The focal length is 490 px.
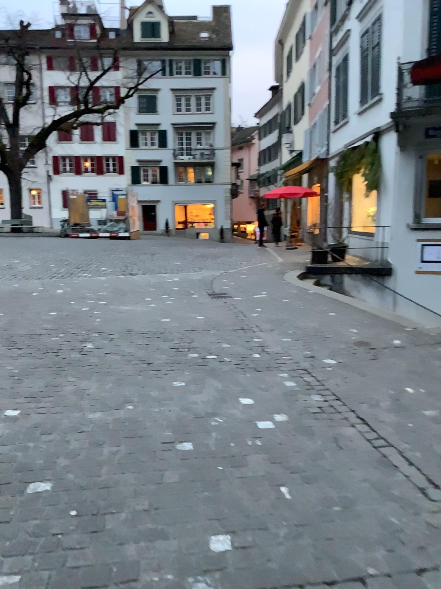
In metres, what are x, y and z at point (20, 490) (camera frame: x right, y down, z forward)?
(-0.92, 0.93, 2.25)

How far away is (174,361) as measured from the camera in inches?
171

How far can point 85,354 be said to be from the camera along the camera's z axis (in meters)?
4.45

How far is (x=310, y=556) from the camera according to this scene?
185 cm

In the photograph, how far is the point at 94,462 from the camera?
2.51 meters

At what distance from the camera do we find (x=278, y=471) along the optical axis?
2.47 meters

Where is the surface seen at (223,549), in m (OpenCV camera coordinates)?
(0.01, 1.01, 1.87)

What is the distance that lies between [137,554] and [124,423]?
3.96 feet

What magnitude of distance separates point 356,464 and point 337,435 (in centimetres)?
35

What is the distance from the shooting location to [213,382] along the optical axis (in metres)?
3.82

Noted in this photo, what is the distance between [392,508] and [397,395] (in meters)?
1.44

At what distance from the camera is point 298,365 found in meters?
4.23

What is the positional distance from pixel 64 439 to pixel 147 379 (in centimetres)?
113

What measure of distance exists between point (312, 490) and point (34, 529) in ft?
4.05

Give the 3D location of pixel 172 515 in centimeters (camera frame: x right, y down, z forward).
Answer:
(-20, 97, 208)

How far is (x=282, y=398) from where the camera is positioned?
3.49 m

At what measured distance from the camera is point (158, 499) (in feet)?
7.20
